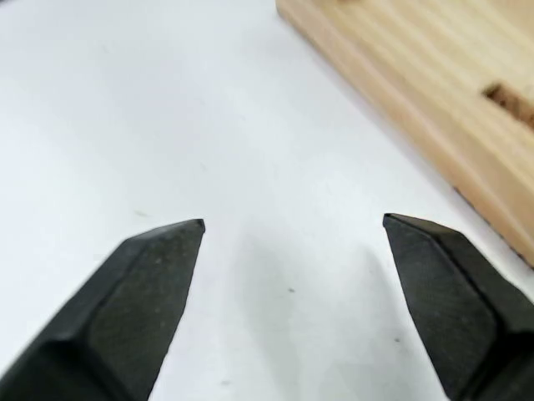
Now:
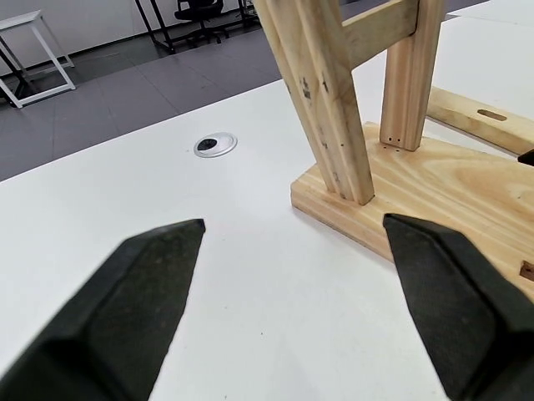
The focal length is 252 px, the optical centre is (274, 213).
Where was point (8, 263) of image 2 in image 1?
out of view
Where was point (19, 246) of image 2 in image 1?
out of view
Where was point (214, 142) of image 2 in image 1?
out of view
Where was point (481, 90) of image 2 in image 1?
out of view
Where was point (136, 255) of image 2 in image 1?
on the gripper
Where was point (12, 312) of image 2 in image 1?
out of view
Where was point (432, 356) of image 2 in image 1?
on the gripper
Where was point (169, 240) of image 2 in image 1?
on the gripper
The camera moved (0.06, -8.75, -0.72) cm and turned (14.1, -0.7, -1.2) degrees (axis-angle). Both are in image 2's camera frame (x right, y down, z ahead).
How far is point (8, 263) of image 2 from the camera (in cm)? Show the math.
In image 1: out of view, so can't triangulate
Estimated depth: about 25.0 cm
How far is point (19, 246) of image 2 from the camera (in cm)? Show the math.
In image 1: out of view, so can't triangulate
Estimated depth: about 26.4 cm
